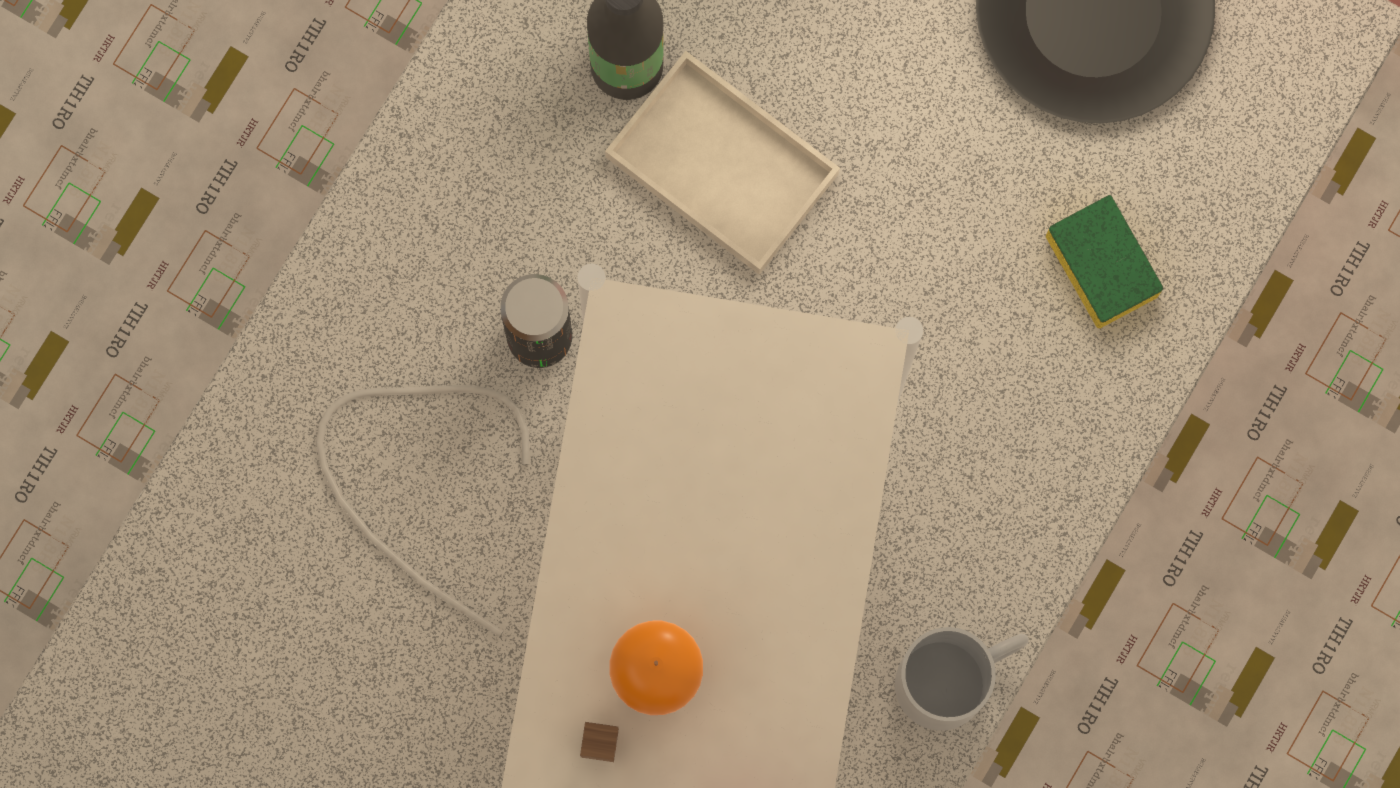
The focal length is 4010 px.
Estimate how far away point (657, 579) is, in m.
2.681
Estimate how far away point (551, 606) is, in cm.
267.8
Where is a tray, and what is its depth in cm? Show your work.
Pixel: (722, 162)
Endpoints: (644, 102), (800, 221)
Span in the image = √((800 - 644)² + (221 - 102)²) = 196 px
Actual span ≈ 16.0 cm
Distance from the camera = focal length × actual span / span in the image = 4010 × 16.0 / 196 = 327.3 cm
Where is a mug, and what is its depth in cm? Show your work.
Pixel: (949, 676)
Endpoints: (915, 640), (991, 693)
Span in the image = √((991 - 915)² + (693 - 640)²) = 93 px
Actual span ≈ 7.4 cm
Distance from the camera = focal length × actual span / span in the image = 4010 × 7.4 / 93 = 319.1 cm
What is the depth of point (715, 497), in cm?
269.0
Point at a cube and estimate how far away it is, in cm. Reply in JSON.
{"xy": [599, 741], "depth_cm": 264.1}
